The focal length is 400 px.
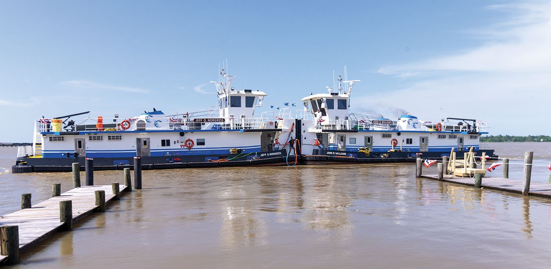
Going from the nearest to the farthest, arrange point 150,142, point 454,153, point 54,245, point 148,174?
point 54,245
point 454,153
point 148,174
point 150,142

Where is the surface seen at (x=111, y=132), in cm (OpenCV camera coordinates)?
(-1066, -16, 2602)

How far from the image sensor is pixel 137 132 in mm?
26328

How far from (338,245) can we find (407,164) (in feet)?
76.1

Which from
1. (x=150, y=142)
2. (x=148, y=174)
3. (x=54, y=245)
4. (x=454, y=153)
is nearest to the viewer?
(x=54, y=245)

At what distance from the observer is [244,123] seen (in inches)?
1155

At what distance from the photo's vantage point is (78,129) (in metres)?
26.2

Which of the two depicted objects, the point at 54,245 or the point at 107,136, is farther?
the point at 107,136

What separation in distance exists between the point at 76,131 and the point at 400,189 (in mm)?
20413

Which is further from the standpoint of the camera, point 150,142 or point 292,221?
point 150,142

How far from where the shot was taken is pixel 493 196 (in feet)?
43.4

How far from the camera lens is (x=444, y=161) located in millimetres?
18438

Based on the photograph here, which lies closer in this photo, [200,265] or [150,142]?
[200,265]

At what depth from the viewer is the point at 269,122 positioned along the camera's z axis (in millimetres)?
28984

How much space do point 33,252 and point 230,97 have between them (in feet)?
73.5

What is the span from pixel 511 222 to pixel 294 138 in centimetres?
2015

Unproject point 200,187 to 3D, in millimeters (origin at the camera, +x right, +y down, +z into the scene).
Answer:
(-3113, 2195, 16672)

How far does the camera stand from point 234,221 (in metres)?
9.79

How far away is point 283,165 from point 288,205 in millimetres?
16150

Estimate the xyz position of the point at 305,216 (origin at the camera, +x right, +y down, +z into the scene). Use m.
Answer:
(0.78, 2.12, 10.33)

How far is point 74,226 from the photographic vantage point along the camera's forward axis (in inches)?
369

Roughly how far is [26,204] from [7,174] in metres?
17.6

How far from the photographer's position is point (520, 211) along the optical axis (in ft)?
35.5
